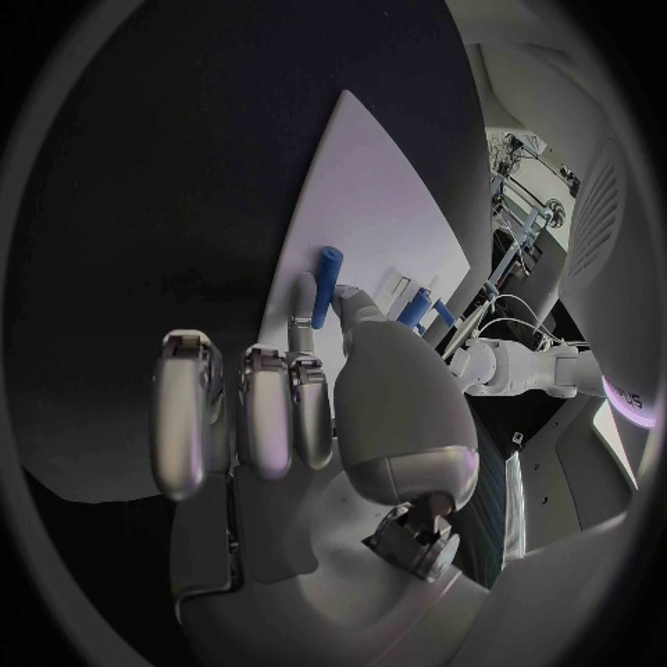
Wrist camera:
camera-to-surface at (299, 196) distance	0.092 m.
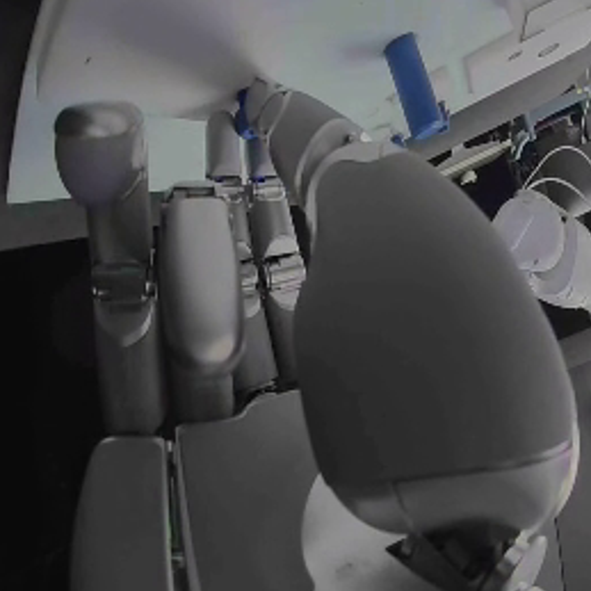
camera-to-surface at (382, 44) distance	0.109 m.
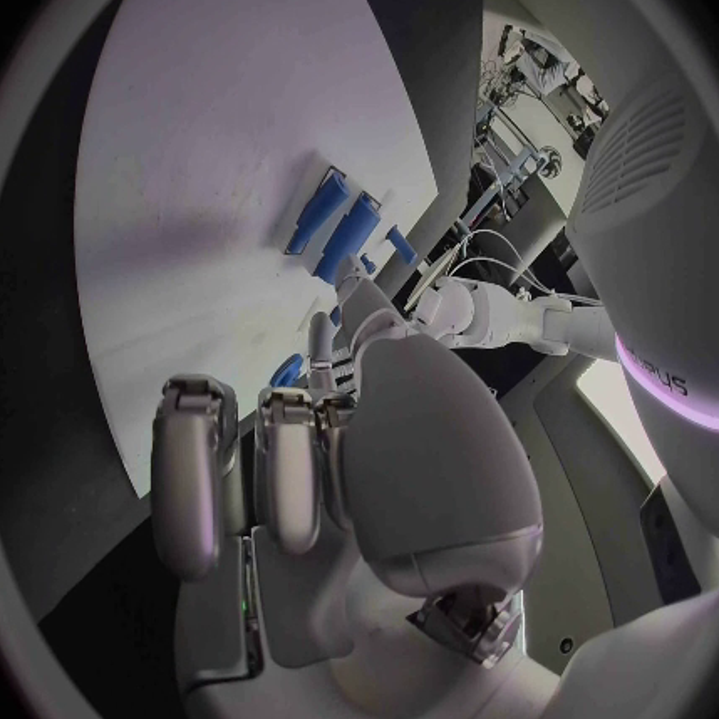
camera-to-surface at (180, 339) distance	0.116 m.
